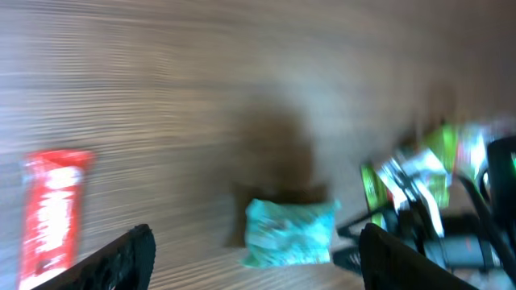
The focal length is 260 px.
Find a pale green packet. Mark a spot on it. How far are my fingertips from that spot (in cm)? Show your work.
Where the fingertips would meet: pixel (256, 238), depth ≈ 9.5 cm
Pale green packet: pixel (289, 230), depth ≈ 28.3 cm
Forward = object depth - fingertip depth = 28.3 - 9.5 = 18.8 cm
Right of the fingertips ≈ 3.3 cm
Down from the fingertips ≈ 5.8 cm
Total distance = sqrt(forward^2 + right^2 + down^2) = sqrt(18.8^2 + 3.3^2 + 5.8^2) = 19.9 cm
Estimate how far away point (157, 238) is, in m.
0.242
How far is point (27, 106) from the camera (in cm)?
18.3
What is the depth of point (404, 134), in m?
0.406
